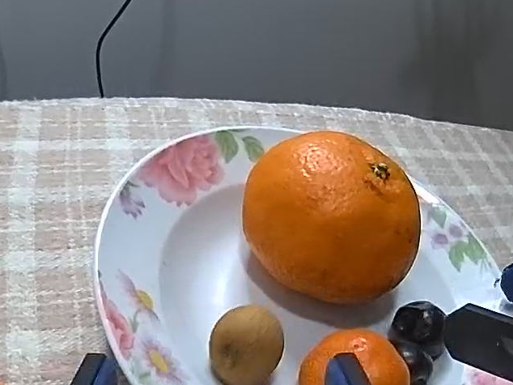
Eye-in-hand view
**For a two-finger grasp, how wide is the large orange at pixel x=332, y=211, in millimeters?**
69

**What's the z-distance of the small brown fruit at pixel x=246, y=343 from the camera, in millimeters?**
155

